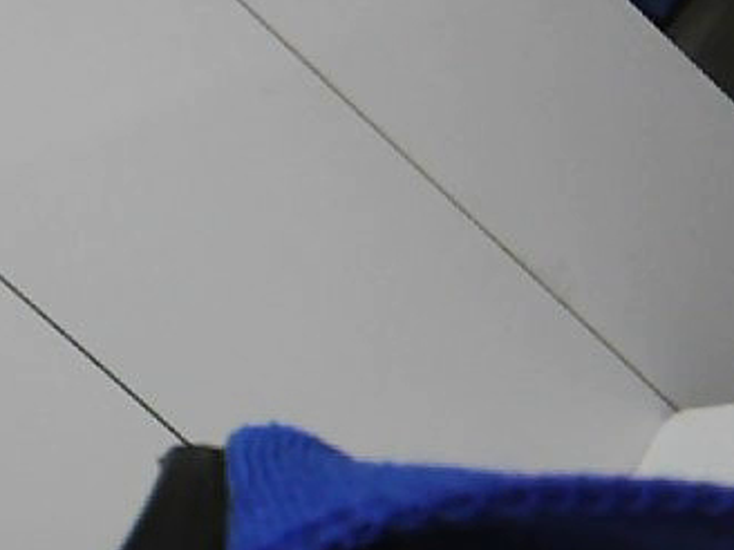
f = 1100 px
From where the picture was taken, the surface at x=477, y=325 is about 120.7 cm away.
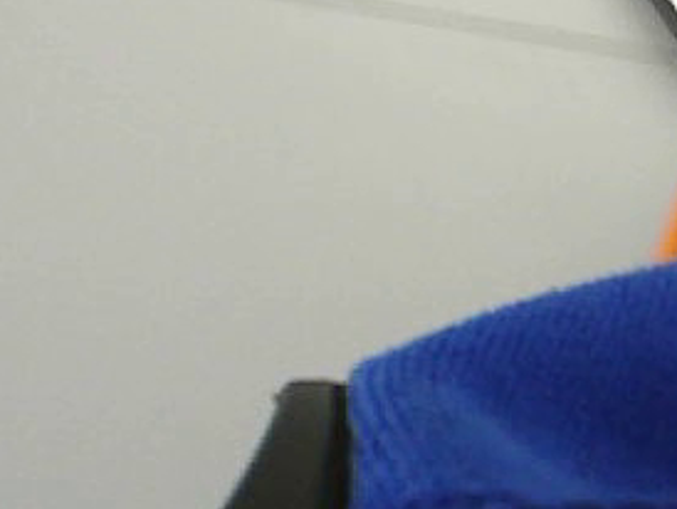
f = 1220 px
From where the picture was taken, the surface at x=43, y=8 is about 52.2 cm away.
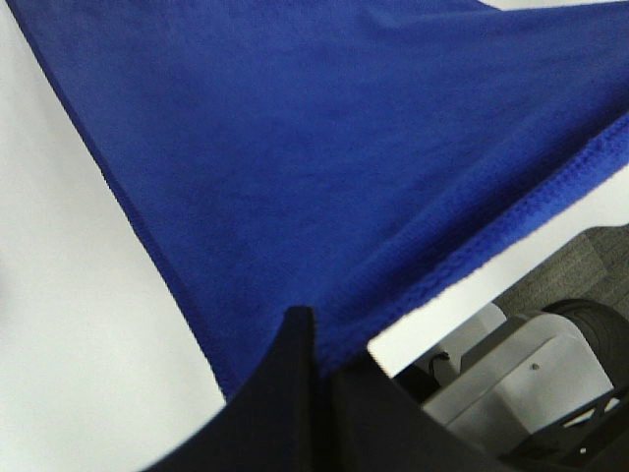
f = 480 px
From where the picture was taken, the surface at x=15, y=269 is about 35.3 cm away.
